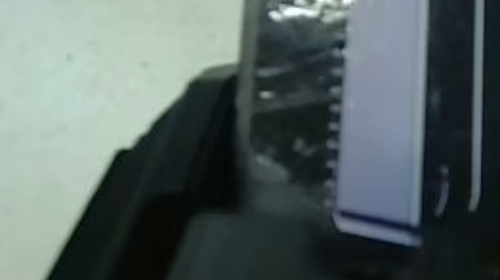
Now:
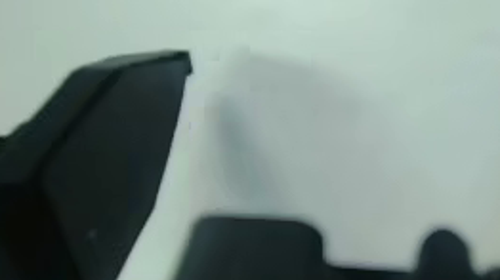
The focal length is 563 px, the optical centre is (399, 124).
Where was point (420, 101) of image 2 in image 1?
out of view
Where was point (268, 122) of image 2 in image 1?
out of view
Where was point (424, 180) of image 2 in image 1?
out of view
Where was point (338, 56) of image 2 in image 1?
out of view
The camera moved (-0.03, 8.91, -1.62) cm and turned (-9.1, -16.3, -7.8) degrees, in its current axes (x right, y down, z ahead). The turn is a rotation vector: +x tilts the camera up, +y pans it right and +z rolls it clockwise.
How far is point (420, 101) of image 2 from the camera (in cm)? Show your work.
Match in image 1: out of view, so can't triangulate
Depth by eye ≈ 12.2 cm
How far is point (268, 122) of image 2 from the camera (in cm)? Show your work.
Match in image 1: out of view, so can't triangulate
Depth by eye ≈ 12.2 cm
